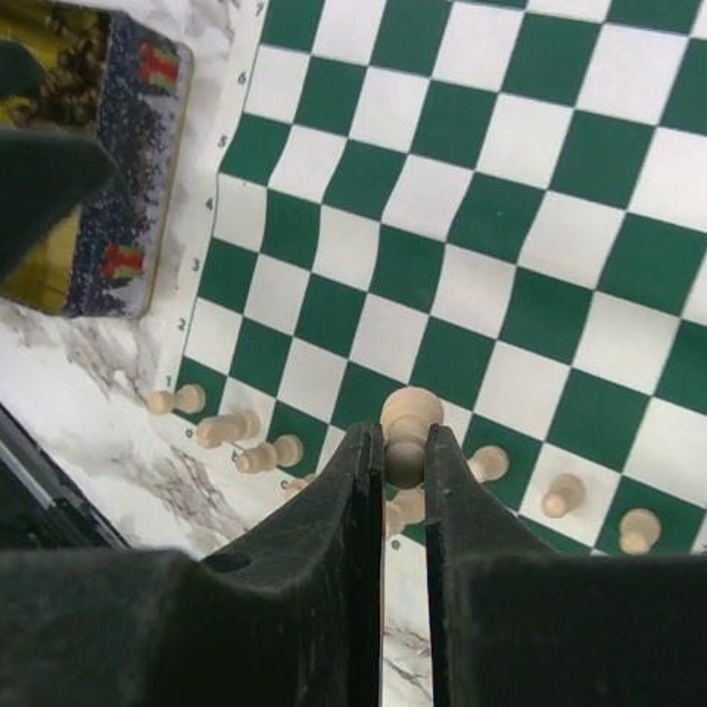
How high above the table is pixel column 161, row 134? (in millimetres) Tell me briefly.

Pixel column 161, row 134 is 15 millimeters above the table.

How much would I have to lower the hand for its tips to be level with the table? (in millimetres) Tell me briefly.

The fingertips are 156 millimeters off the table.

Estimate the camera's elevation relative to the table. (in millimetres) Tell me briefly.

The lens's height over the table is 288 millimeters.

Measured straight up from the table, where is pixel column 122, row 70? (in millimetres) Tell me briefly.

Measured up from the table, pixel column 122, row 70 is at 48 millimeters.

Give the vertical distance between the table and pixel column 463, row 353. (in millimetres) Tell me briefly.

Measured up from the table, pixel column 463, row 353 is at 0 millimeters.

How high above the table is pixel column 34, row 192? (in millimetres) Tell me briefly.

Relative to the table, the height of pixel column 34, row 192 is 184 millimeters.

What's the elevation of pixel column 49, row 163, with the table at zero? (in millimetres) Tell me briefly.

Measured up from the table, pixel column 49, row 163 is at 183 millimeters.

